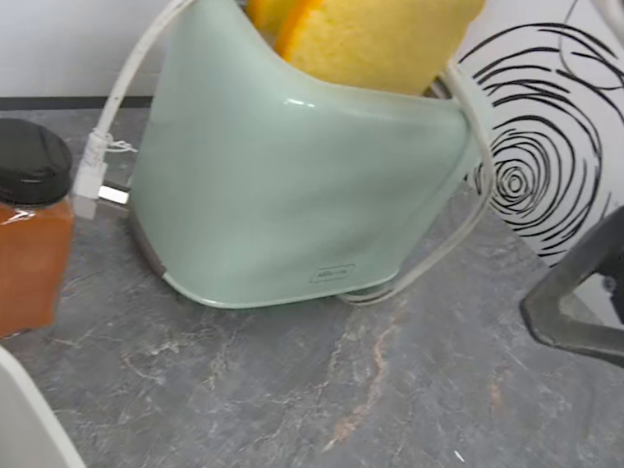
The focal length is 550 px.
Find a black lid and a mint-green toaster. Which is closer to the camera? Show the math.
Black lid: pixel (20, 157), depth ~ 24.3 cm
Mint-green toaster: pixel (294, 177), depth ~ 30.8 cm
Comparison: 24.3 < 30.8
Closer to the camera: black lid
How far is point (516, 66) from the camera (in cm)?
69.6
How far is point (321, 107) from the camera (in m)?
0.286
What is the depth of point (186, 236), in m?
0.337
